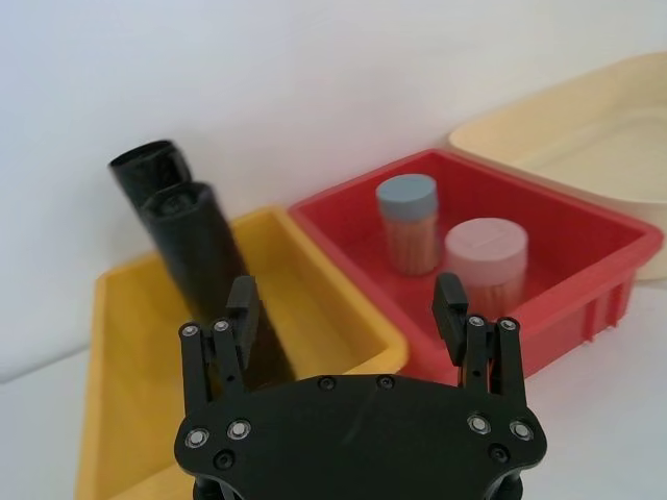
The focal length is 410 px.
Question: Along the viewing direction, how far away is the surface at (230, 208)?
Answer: 0.408 m.

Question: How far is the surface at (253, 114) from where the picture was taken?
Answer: 0.367 m.

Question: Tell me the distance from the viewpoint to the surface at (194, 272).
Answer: 0.234 m.

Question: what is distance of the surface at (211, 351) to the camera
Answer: 0.148 m.

